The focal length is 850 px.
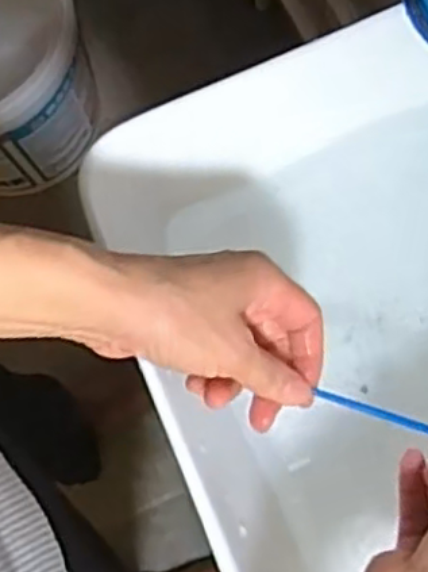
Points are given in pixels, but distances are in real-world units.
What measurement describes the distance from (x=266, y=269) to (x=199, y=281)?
1.76 inches

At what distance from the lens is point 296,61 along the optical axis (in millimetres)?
520

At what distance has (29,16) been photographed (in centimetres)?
141.1

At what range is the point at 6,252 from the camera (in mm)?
370

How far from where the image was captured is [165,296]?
39.1cm

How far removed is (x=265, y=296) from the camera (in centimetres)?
43.4

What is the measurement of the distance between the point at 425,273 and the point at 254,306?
19.2cm

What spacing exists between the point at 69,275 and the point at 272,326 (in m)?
0.13

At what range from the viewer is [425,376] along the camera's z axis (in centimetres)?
56.8

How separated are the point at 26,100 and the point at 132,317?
0.77 m

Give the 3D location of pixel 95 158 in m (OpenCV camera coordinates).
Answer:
(-0.073, -0.078, 0.519)

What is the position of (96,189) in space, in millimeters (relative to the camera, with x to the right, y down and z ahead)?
(-73, -60, 524)

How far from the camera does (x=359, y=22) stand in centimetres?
51.6

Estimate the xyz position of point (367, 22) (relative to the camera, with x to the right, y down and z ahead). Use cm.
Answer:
(9.7, -16.5, 51.7)

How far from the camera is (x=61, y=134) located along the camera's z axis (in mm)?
1239

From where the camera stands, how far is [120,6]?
5.023ft

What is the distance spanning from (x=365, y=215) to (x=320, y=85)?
0.329ft

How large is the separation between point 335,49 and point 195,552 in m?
0.89
